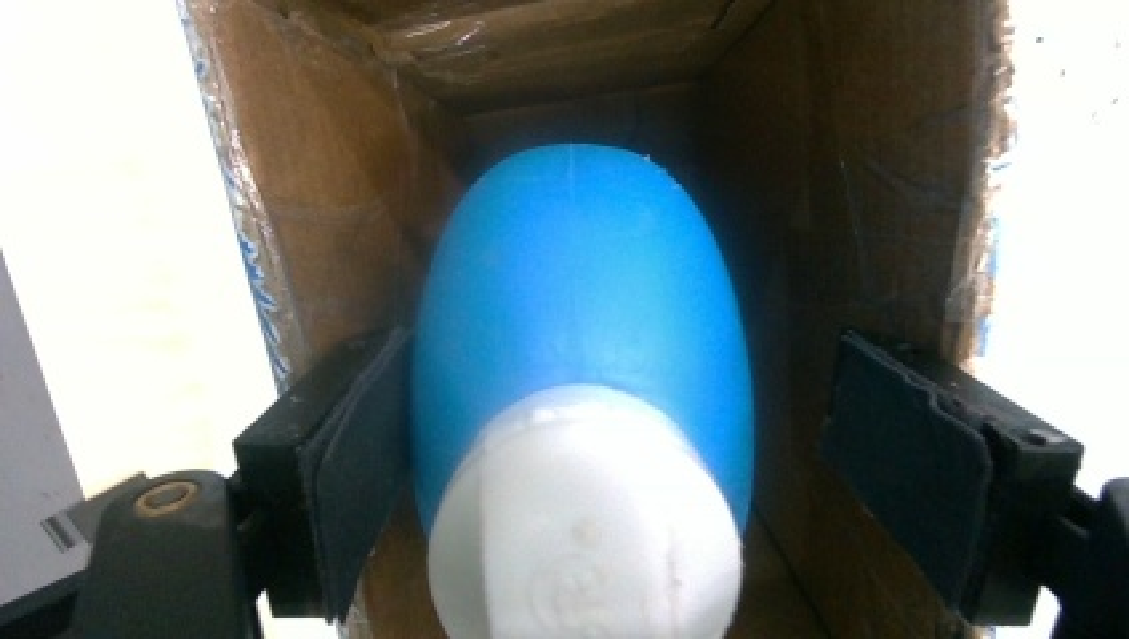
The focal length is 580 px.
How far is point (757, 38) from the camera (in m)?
0.148
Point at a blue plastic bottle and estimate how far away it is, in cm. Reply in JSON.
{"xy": [587, 320], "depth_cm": 7.2}
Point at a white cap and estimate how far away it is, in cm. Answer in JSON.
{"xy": [587, 523], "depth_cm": 5.1}
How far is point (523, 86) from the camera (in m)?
0.189
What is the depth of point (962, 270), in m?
0.081
